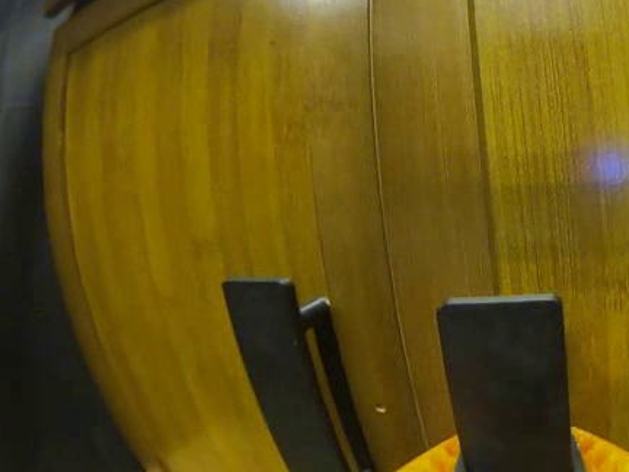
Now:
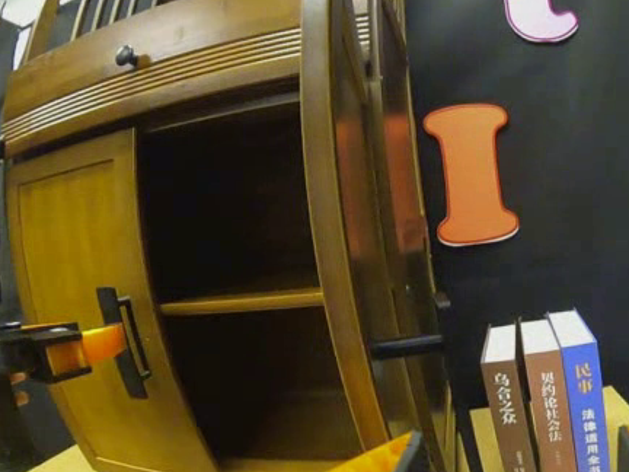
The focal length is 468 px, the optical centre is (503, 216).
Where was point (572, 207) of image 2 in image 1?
out of view
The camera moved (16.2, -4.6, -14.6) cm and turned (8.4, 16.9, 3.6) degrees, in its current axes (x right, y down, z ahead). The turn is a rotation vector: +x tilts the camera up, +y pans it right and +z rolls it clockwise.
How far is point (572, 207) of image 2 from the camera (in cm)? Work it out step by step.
Same point in image 1: out of view, so can't triangulate
Depth by eye ≈ 93.4 cm
